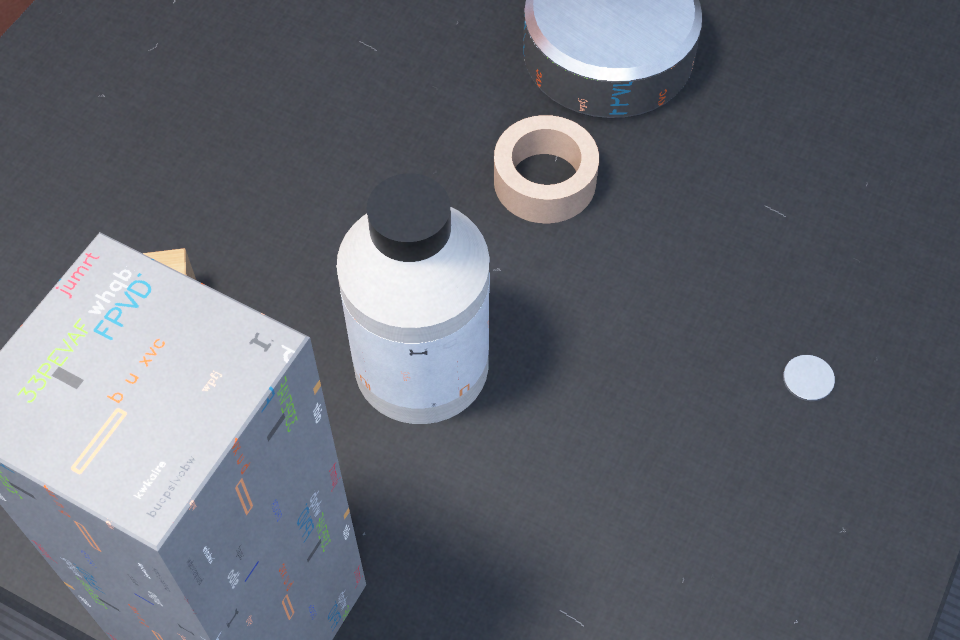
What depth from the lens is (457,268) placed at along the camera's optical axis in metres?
0.490

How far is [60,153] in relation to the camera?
24.96 inches

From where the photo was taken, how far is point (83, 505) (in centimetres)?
32.9

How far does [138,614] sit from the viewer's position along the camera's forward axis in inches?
16.44

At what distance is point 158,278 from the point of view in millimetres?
362

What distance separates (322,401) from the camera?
1.263 feet

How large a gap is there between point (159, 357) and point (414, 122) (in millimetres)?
316

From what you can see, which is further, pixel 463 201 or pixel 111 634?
pixel 463 201

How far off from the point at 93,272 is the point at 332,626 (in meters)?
0.199

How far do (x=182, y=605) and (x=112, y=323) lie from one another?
80mm

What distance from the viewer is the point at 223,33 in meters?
0.672

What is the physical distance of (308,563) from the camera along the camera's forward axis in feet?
1.450

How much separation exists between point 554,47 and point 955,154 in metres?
0.198

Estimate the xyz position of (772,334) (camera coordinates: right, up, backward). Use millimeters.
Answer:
(128, -6, -584)

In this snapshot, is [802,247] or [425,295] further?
[802,247]

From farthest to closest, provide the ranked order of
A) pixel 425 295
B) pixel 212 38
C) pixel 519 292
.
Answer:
pixel 212 38 > pixel 519 292 > pixel 425 295

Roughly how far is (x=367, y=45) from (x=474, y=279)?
0.218 meters

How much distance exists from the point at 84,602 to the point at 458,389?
0.555 feet

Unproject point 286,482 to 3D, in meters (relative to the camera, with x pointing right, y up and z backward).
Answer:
(-0.056, -0.047, -0.387)

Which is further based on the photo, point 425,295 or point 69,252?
point 69,252

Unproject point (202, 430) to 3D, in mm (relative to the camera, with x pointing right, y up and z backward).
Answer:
(-71, -28, -339)

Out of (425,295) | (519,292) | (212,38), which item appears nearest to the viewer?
(425,295)

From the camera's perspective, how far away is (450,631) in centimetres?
51.7
